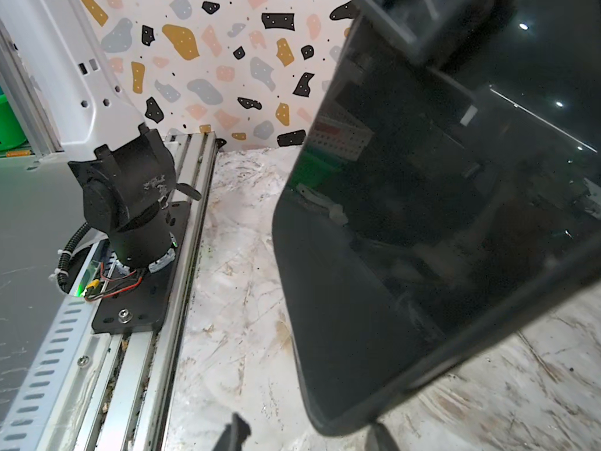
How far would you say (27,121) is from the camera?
25.72 inches

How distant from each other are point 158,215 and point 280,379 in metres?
0.211

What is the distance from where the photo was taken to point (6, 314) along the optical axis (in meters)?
0.423

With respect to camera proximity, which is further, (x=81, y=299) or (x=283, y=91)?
(x=283, y=91)

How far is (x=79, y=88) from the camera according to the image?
332 millimetres

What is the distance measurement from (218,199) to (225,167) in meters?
0.084

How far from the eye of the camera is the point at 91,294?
434 mm

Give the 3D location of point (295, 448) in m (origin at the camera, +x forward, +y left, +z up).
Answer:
(0.307, 0.003, -0.162)

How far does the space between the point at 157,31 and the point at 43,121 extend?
246mm

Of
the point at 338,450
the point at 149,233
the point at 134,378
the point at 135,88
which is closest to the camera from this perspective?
the point at 338,450

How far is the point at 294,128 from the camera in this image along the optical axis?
28.72 inches

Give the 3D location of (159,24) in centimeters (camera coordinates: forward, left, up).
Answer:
(61.9, 22.2, 29.8)

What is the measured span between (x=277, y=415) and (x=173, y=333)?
0.138 m

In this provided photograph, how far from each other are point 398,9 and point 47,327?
0.455 metres

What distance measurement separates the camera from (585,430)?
11.97 inches

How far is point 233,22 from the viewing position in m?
0.626

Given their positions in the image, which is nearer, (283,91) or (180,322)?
(180,322)

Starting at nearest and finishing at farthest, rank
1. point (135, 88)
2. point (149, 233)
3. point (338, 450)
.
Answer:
point (338, 450)
point (149, 233)
point (135, 88)

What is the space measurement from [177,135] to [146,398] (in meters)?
0.482

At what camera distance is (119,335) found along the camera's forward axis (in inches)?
15.55

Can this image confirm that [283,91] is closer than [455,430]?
No

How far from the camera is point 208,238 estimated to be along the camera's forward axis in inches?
19.80

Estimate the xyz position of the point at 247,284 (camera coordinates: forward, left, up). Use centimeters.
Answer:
(43.8, 5.9, -6.2)
